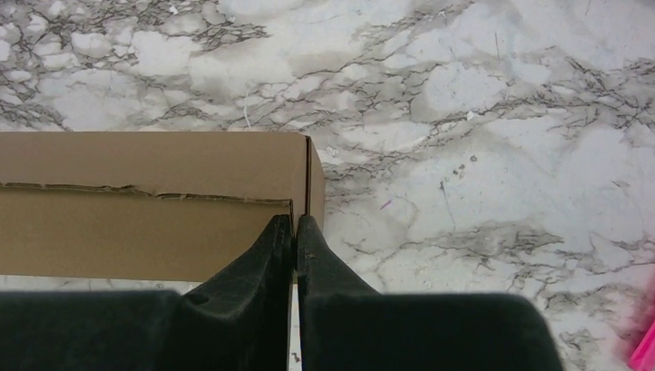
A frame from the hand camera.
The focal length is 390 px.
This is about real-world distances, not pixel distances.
Estimate the distance that separates the point at (325, 219) and the point at (131, 104).
=> 20.3 centimetres
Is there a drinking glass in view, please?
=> No, there isn't.
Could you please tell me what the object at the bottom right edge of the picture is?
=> It is a bright pink object that is only partly in view.
What's the spatial distance between the point at (519, 158) and the paper box seen at (105, 200)?
=> 31.5 centimetres
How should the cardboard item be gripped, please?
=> Gently, to avoid crushing it.
